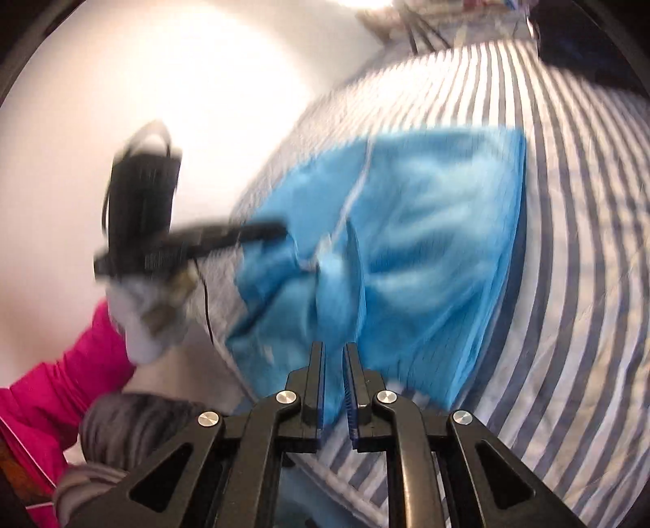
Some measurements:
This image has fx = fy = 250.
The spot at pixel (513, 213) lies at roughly 139 millimetres from the camera.
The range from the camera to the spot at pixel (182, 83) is 449 millimetres.
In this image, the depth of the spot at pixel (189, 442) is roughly 55 millimetres.
